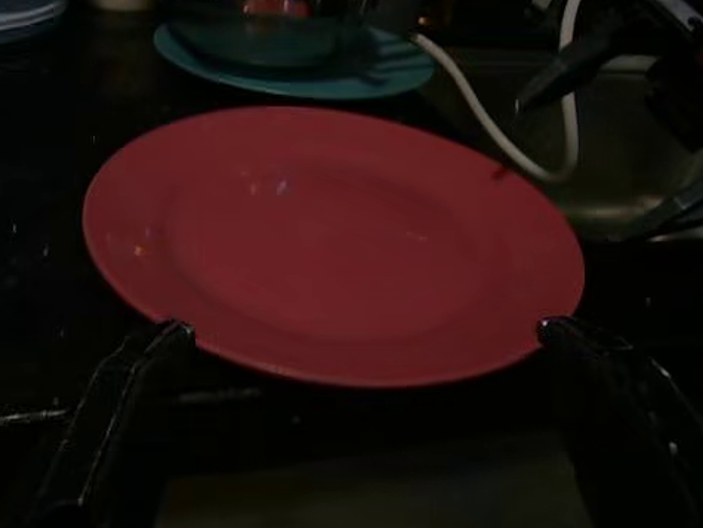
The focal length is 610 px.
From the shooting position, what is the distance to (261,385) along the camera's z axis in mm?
207

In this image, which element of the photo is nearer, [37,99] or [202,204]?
[202,204]

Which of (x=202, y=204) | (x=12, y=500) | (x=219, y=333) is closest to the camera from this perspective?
(x=12, y=500)

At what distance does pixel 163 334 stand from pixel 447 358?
0.137 m

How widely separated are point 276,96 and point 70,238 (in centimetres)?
20.8

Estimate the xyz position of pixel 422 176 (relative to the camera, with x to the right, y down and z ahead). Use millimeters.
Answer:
(40, -50, 339)

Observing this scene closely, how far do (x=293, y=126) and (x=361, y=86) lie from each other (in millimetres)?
126

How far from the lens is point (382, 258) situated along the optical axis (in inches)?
11.05

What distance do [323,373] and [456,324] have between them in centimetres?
7.4

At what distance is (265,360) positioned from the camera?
0.194 metres

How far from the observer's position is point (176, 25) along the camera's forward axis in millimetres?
426

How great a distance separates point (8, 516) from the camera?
65 mm

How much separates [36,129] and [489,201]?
260mm

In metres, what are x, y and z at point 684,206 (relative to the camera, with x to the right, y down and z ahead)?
(0.157, -0.028, 0.291)

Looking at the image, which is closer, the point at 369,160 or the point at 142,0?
the point at 369,160

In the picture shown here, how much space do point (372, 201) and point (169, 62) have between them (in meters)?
0.236

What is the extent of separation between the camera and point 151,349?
9.1 centimetres

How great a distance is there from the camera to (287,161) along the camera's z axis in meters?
0.334

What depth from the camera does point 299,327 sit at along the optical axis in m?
0.233

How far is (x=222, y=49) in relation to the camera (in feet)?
1.373

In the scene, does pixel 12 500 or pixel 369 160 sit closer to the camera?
pixel 12 500

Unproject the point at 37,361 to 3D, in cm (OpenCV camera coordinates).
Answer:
(-10.7, 3.3, 20.2)

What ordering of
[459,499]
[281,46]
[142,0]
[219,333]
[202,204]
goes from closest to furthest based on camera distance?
[219,333] < [202,204] < [459,499] < [281,46] < [142,0]
